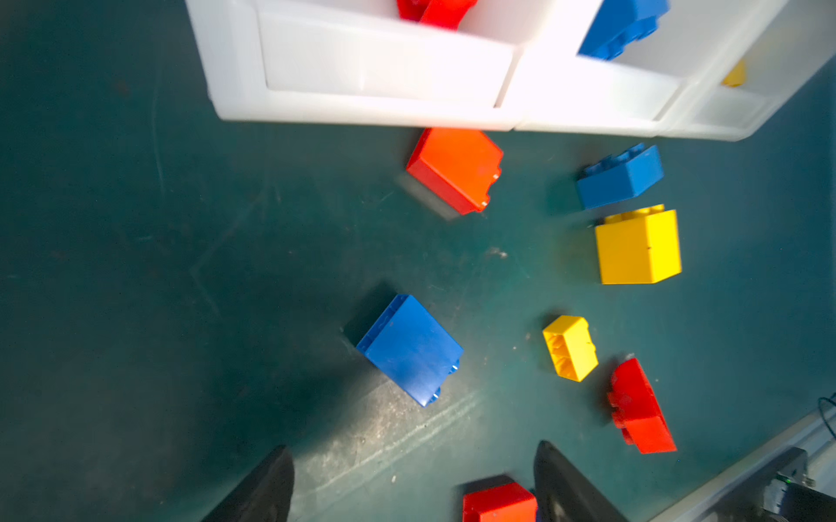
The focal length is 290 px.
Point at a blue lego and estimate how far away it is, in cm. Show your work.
Pixel: (407, 345)
Endpoints: (390, 377), (437, 323)
Apparent size = √((437 - 390)² + (377 - 323)²) = 72 px
True size ≈ 3.0 cm
Depth = focal length · true size / apparent size = 290 · 3.0 / 72 = 12.1 cm
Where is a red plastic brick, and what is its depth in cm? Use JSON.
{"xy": [637, 416], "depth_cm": 18.6}
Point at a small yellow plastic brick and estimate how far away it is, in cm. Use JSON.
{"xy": [570, 345], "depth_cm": 16.9}
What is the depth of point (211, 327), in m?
0.11
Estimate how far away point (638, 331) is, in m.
0.22
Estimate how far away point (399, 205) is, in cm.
14.0
